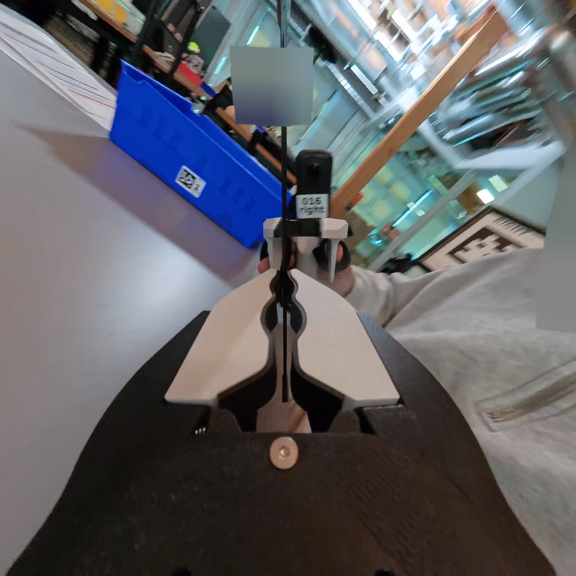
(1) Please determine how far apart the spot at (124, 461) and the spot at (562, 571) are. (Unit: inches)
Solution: 8.9 in
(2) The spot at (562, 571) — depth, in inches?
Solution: 5.0 in
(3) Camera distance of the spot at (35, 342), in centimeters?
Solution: 13.3 cm
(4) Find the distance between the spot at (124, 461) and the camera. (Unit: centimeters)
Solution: 5.2 cm
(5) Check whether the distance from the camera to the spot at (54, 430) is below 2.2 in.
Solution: No
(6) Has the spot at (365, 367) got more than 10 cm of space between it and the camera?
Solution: No
